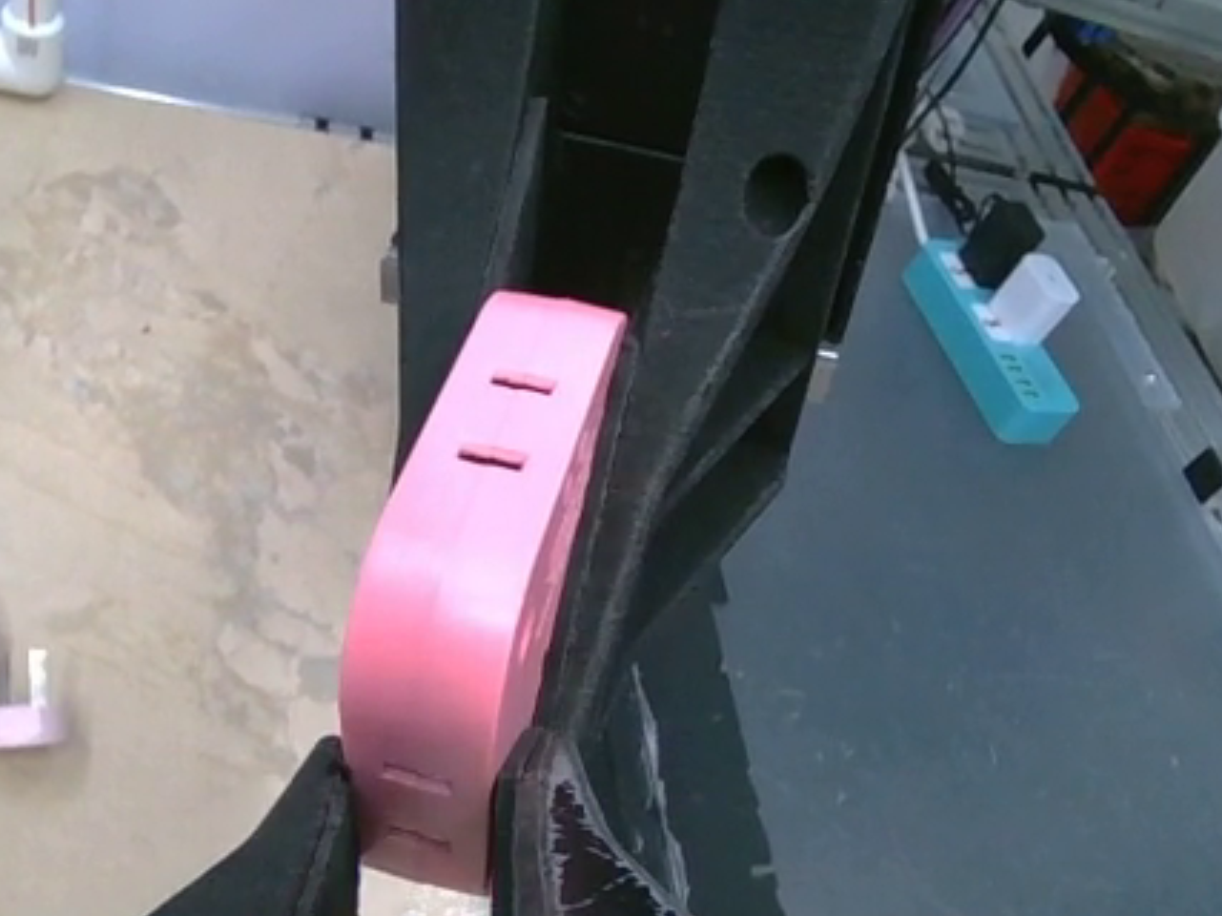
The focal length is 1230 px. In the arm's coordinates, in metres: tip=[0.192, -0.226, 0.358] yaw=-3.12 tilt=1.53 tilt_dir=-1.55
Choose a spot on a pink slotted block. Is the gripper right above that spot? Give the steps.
Pink slotted block: at (450, 619)
Spot straight below the gripper: (451, 753)
Error right in the picture ≈ -0.008 m
Error up in the picture ≈ -0.006 m (as if seen from straight overhead; perspective puts the point's pixel above the landing spot)
Picture right, in the arm's axes = (cos(yaw), sin(yaw)) = (cos(-3.12), sin(-3.12)) = (-1.000, -0.022)
Picture up, in the arm's axes = (-sin(yaw), cos(yaw)) = (0.022, -1.000)
Move = error right × picture right + error up × picture up = -0.008 × (-1.000, -0.022) + (-0.006) × (0.022, -1.000) = (0.008, 0.006) m
Target = tip + move = (0.192, -0.226) + (0.008, 0.006) = (0.200, -0.220) m
Length of the move = √(0.008² + 0.006²) = 0.010 m
Lined up (within 0.02 m)? 0.010 < 0.02, so yes
